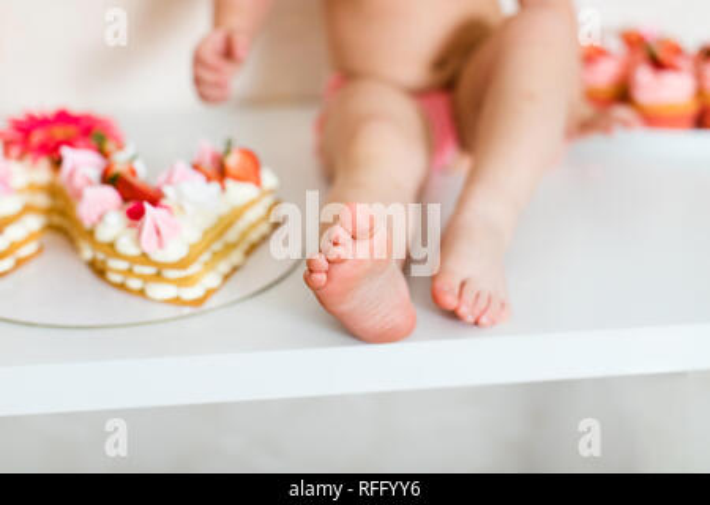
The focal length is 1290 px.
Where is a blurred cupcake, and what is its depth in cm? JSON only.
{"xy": [665, 86], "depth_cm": 124.3}
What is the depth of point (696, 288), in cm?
98.7
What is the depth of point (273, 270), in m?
1.03
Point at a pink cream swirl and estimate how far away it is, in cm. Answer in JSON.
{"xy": [663, 84], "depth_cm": 124.4}
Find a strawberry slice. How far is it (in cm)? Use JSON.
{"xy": [130, 185], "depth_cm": 100.4}
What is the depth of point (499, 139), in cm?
105.5
